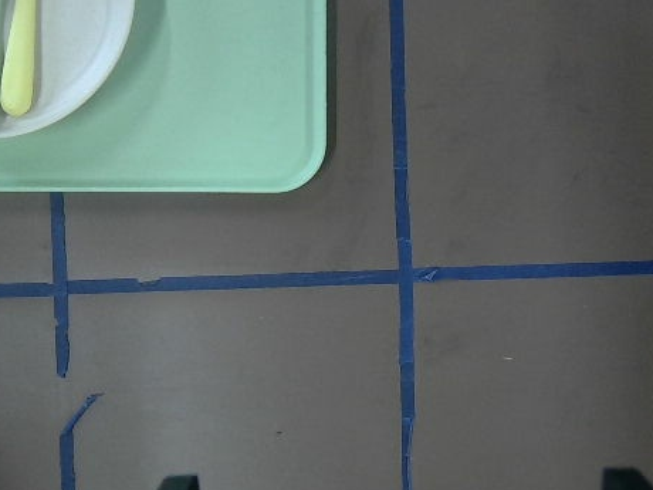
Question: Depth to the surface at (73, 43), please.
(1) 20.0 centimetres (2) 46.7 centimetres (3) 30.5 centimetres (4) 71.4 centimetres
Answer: 2

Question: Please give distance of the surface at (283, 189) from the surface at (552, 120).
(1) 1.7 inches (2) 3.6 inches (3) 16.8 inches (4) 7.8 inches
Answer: 4

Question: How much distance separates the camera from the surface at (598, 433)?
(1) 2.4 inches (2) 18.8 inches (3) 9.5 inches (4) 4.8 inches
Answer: 2

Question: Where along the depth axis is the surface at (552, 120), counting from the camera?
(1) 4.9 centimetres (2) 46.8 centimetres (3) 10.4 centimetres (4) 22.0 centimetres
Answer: 2

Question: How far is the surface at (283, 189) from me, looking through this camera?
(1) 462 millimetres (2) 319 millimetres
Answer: 1

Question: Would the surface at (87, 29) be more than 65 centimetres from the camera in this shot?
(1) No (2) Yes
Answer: 1

